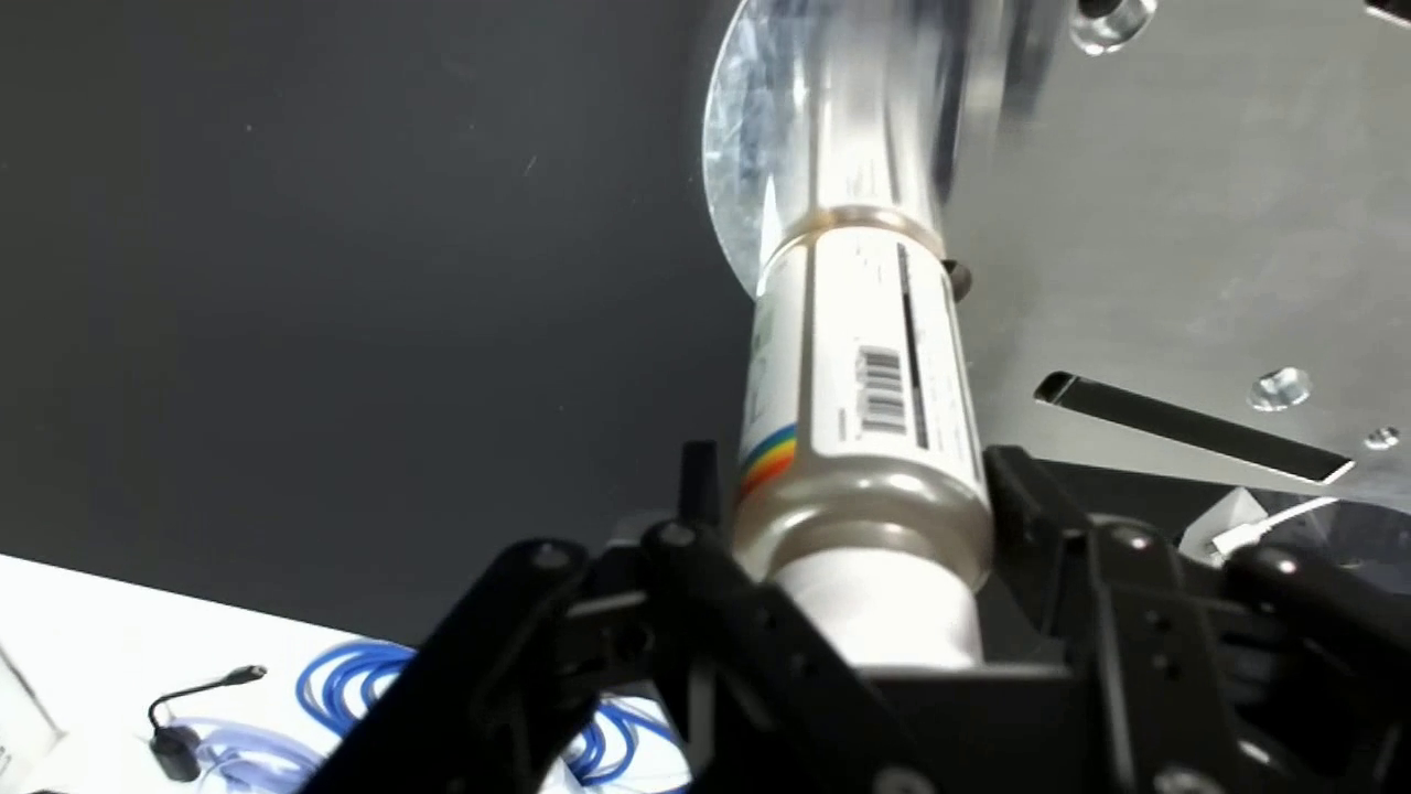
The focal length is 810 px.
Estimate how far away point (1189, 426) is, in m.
0.233
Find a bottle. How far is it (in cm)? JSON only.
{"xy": [864, 525], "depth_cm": 13.4}
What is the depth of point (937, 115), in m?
0.176
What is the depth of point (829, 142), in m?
0.179
